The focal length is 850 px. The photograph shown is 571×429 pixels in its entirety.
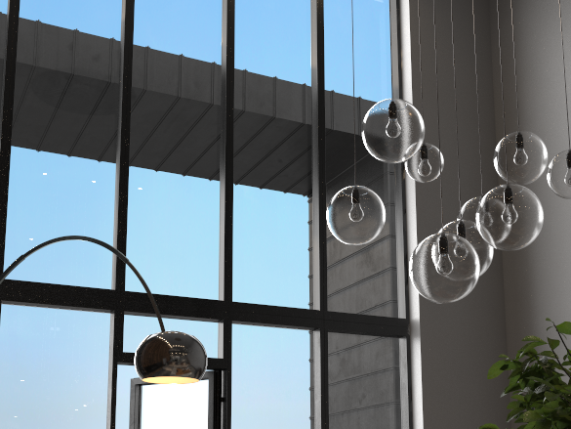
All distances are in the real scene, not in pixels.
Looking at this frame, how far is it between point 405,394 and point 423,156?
13.7 ft

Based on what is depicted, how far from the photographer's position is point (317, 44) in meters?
7.94

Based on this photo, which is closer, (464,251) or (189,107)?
(464,251)

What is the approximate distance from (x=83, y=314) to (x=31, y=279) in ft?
1.43

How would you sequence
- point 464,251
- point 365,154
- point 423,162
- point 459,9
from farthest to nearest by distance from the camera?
point 459,9, point 365,154, point 423,162, point 464,251

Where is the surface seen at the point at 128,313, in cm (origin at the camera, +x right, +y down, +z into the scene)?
(-118, 75, 652)

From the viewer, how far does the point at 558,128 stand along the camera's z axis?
751 cm

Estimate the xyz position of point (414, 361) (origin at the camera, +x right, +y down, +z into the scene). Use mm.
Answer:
(1124, 1274, 7326)

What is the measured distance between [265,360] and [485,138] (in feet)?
10.3

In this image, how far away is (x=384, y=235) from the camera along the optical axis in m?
7.77

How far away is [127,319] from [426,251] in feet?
13.7

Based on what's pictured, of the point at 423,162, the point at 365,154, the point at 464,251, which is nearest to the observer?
the point at 464,251

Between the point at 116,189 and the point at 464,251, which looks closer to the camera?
the point at 464,251

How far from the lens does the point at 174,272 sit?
6824 mm

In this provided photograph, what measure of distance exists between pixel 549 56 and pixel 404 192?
177cm

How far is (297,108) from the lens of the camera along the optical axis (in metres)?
7.77

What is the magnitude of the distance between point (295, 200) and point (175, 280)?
1.33 meters

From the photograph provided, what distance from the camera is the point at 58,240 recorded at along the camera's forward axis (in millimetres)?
4578

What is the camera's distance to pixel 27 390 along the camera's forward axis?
6096 millimetres

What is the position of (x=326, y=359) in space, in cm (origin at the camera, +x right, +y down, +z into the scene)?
(34, 120, 704)

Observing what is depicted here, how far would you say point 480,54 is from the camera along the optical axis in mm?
8548

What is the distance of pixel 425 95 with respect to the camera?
8096mm

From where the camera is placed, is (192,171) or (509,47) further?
(509,47)
